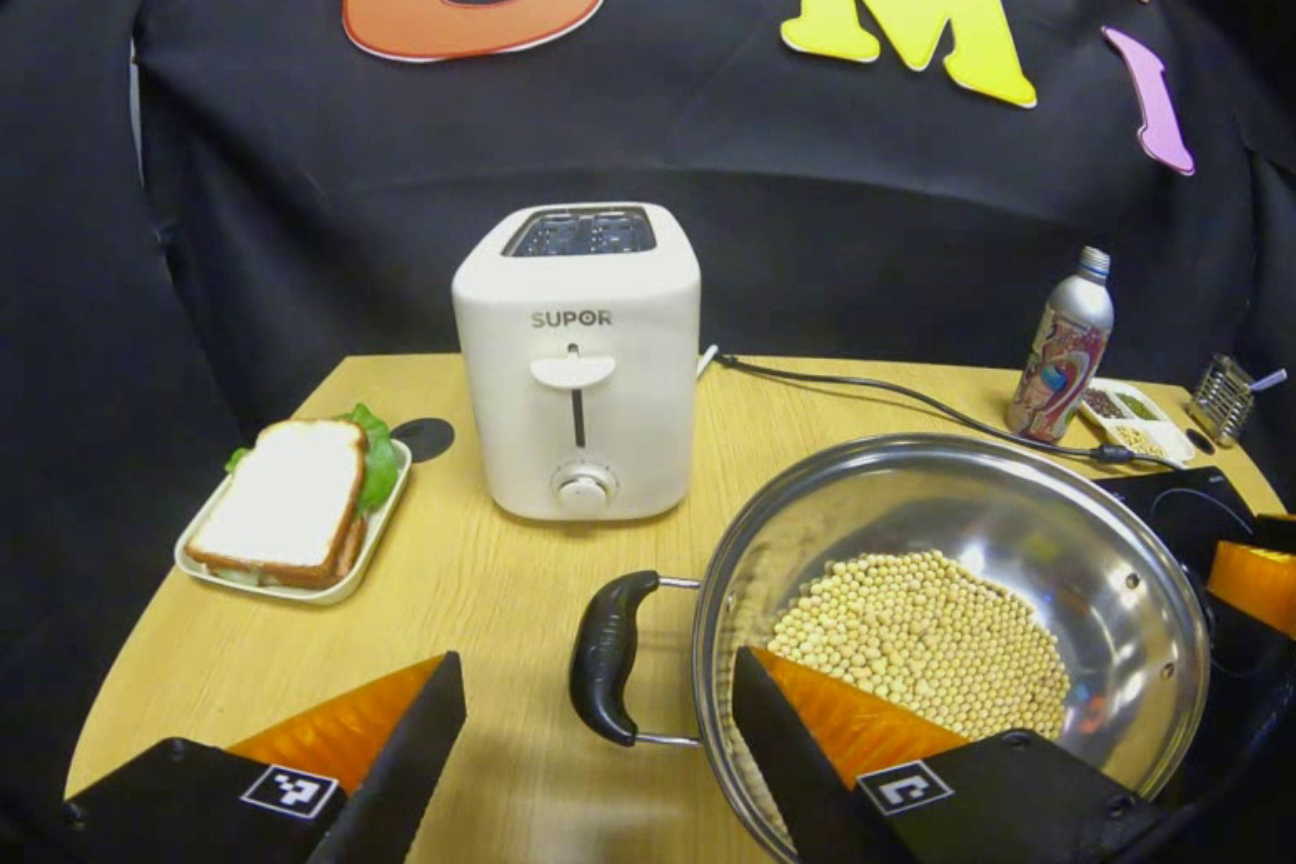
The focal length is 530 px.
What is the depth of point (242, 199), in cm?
46.2
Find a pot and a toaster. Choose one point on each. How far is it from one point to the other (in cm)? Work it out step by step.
Pot: pixel (961, 531), depth ~ 25.0 cm
Toaster: pixel (577, 361), depth ~ 22.9 cm
Offset in the image plane ~ 23.5 cm
Depth offset = 25.0 - 22.9 = 2.1 cm
Straight-line distance = sqrt(offset in the image plane**2 + depth offset**2) = sqrt(23.5**2 + 2.1**2) = 23.6 cm
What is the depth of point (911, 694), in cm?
19.0
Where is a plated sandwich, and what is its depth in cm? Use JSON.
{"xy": [294, 506], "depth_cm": 26.1}
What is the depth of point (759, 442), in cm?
36.7
